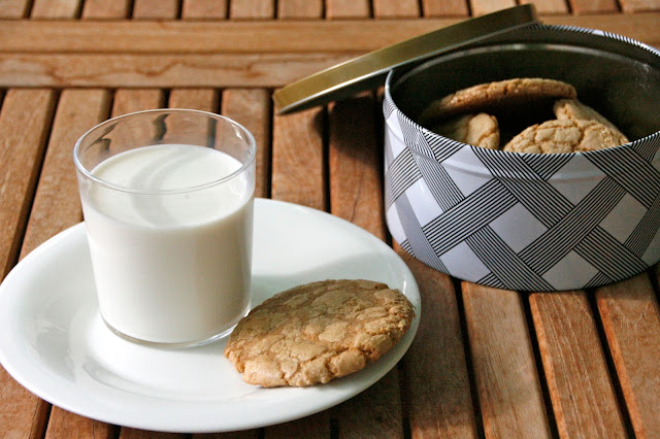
Query: What's the depth of the tin lid in this frame?
Result: 68.2cm
Query: Jaw opening for the glass of milk?
Result: 7.3cm
Query: Length of the glass of milk (longest side)?
Result: 10.7cm
Query: How far back from the lens is the cookie at [318, 332]?
Result: 55.3cm
Query: Work out how long the tin lid is.
Result: 14.6cm
